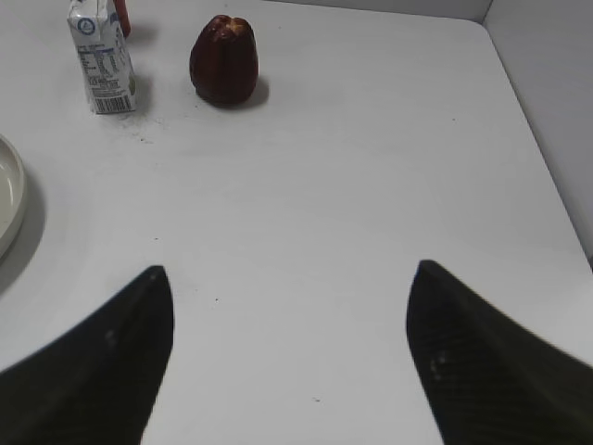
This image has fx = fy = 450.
[INFO] depth to the point at (28,63) (inches): 19.9
[INFO] the point at (520,275) to the point at (28,63) dist (inches): 21.3
[INFO] sensor-to-point at (438,392) distance (inches): 4.1
[INFO] the point at (259,105) camera distance (inches): 19.0
[INFO] z offset the point at (85,236) from the point at (341,422) (inches): 3.0
[INFO] the point at (91,193) z distance from camera (inches): 15.6
[INFO] depth reading for the point at (520,275) (inches): 14.5
